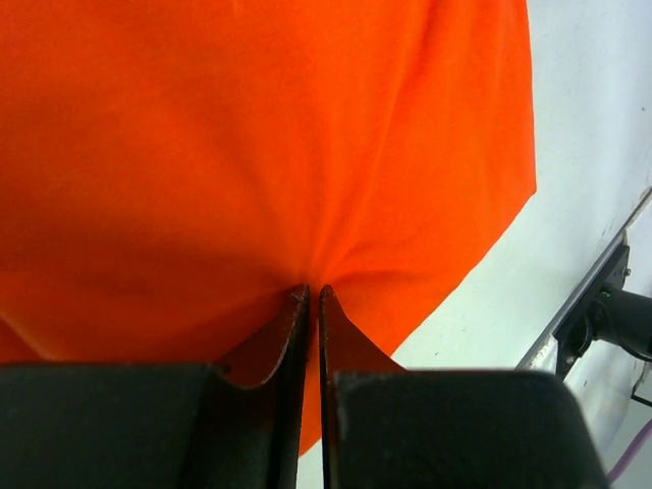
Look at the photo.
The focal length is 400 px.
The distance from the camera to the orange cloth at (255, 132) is 4.9 inches.
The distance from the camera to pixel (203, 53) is 4.3 inches.
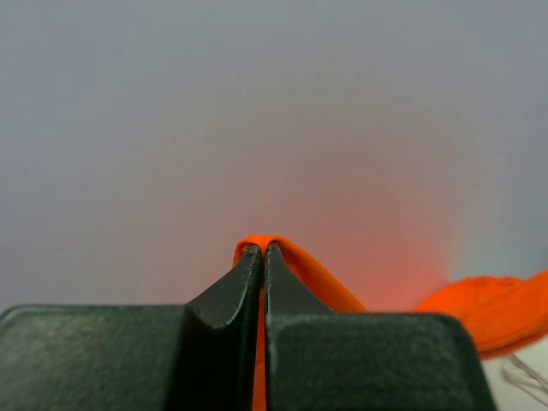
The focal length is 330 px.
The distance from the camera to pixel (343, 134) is 18.3 inches.
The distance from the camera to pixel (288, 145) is 17.2 inches.
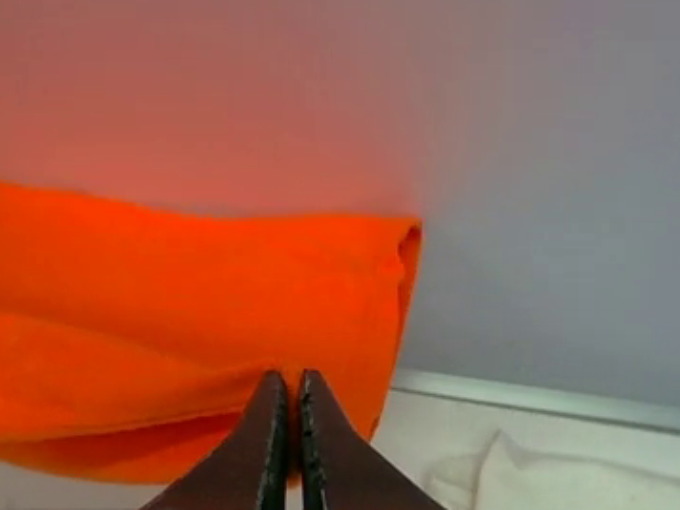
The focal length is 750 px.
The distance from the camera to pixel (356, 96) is 17.2 inches.
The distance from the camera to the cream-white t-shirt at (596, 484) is 22.7 inches.
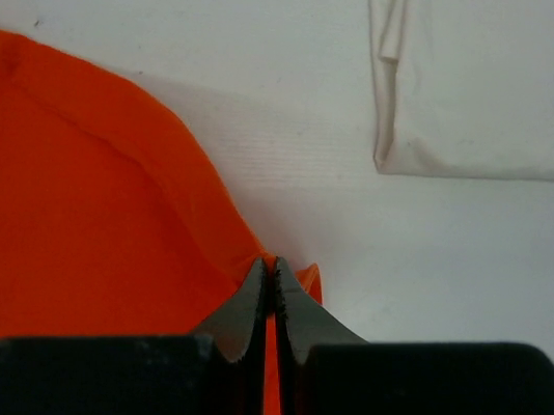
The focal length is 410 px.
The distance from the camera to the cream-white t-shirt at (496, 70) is 12.4 inches.
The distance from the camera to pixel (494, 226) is 13.6 inches.
